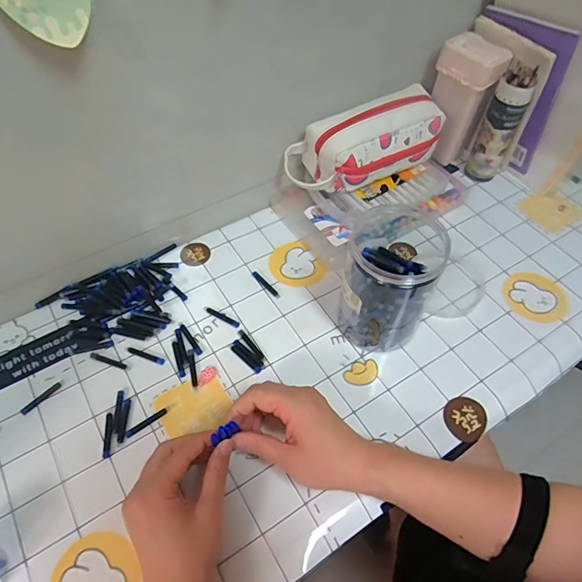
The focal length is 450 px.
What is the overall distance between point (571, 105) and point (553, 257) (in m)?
0.209

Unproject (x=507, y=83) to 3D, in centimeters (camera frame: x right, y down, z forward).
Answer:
(29.2, -28.0, 60.1)

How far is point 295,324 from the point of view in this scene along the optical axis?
55.7 centimetres

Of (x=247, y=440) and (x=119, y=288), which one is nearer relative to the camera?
(x=247, y=440)

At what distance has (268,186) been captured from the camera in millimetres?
653

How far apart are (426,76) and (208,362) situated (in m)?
0.512

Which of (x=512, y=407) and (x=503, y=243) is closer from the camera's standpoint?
(x=512, y=407)

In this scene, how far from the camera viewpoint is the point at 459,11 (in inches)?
23.83

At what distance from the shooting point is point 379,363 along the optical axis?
53.0 centimetres

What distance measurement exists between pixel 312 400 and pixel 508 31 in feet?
1.856

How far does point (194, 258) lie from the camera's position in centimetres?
61.9

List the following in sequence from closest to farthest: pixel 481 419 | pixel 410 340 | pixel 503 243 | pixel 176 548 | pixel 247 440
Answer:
pixel 176 548 < pixel 247 440 < pixel 481 419 < pixel 410 340 < pixel 503 243

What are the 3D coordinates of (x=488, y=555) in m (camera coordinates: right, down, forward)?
(0.169, 0.225, 0.379)

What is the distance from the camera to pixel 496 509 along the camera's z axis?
1.203 ft

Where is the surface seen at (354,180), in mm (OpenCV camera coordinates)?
(87, -150, 605)

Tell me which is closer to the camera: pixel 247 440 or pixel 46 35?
pixel 46 35

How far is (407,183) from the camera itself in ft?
2.110

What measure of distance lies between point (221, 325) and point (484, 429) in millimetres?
325

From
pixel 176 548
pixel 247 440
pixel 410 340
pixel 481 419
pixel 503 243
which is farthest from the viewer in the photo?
pixel 503 243

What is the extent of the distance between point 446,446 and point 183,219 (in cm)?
45.0

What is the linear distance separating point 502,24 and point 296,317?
1.632ft

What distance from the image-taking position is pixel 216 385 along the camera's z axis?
0.507m

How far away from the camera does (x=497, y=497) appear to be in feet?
1.214
